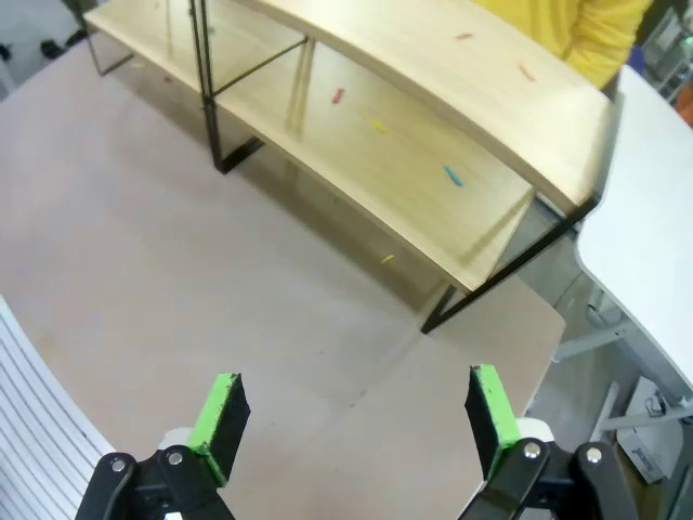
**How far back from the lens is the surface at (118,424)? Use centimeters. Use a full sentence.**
Measured from the camera, the surface at (118,424) is 42.9 centimeters away.

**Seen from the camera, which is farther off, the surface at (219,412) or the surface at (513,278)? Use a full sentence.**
From the camera's viewpoint, the farther of the surface at (219,412) and the surface at (513,278) is the surface at (513,278).

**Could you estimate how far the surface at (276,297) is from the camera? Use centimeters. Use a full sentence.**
The surface at (276,297) is at a depth of 53.5 centimeters.

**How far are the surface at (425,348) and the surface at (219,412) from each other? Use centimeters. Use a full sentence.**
The direct distance between the surface at (425,348) and the surface at (219,412) works out to 46.5 centimeters.

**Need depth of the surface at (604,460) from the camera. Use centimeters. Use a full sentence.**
The z-distance from the camera to the surface at (604,460) is 7.2 centimeters.

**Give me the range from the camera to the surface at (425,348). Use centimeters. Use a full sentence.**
In camera coordinates, the surface at (425,348) has a depth of 54.2 centimeters.

